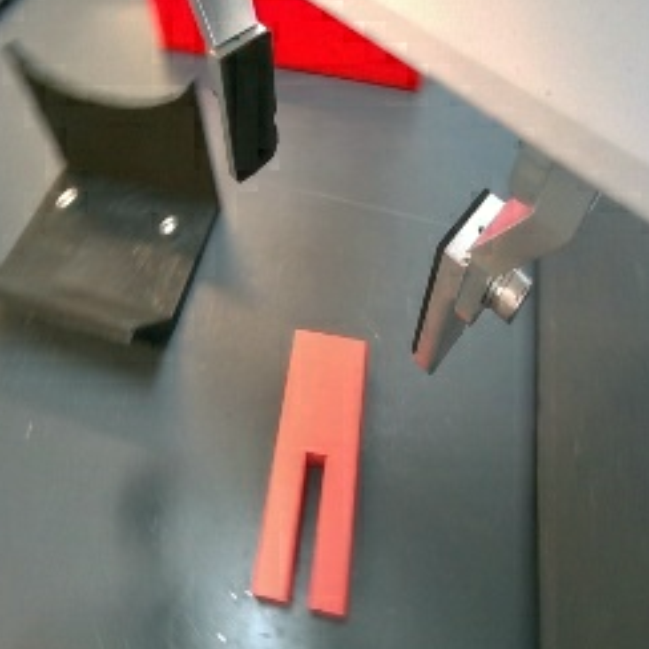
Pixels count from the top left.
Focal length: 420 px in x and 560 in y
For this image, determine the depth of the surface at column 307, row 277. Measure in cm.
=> Roughly 26.1 cm.
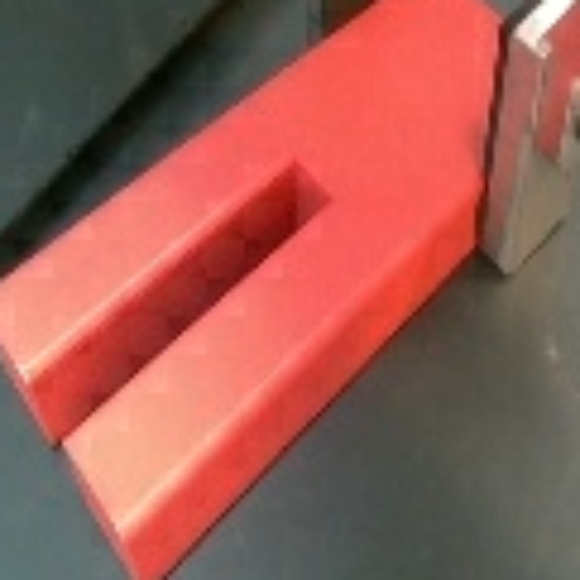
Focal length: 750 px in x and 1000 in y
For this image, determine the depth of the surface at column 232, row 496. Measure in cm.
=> Roughly 11.6 cm.
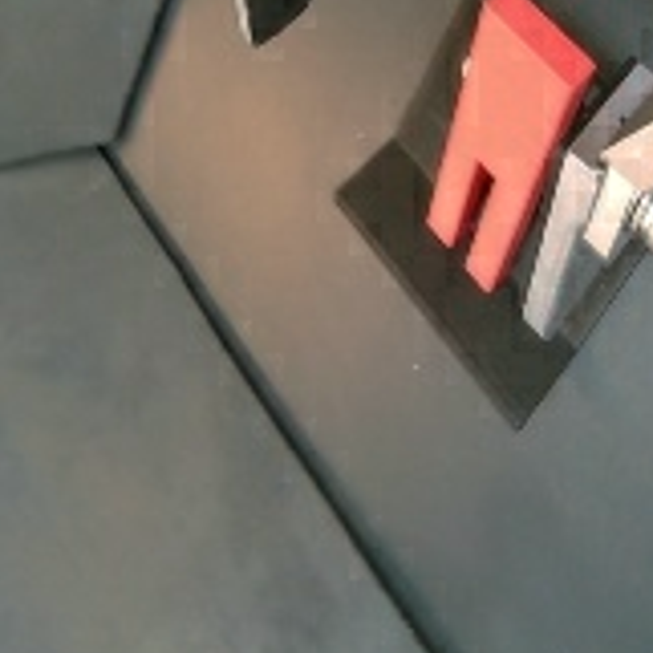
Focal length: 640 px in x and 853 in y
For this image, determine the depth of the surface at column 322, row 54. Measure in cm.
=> Roughly 34.2 cm.
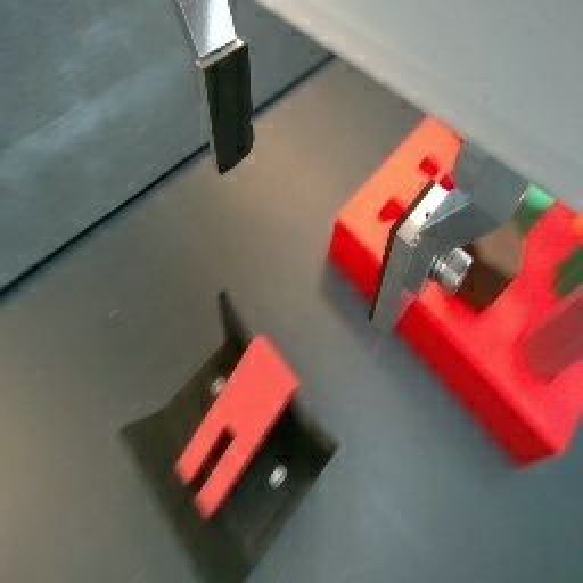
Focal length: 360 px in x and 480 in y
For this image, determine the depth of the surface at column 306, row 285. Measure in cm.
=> Roughly 36.5 cm.
